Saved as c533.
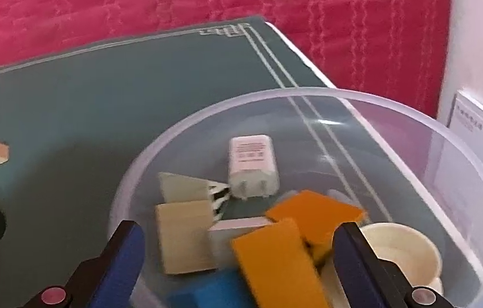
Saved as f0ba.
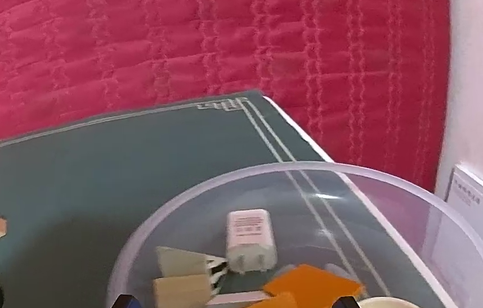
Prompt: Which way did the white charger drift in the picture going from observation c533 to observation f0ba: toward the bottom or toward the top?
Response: toward the bottom

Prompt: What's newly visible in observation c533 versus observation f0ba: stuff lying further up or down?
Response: down

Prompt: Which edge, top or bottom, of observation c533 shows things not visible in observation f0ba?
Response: bottom

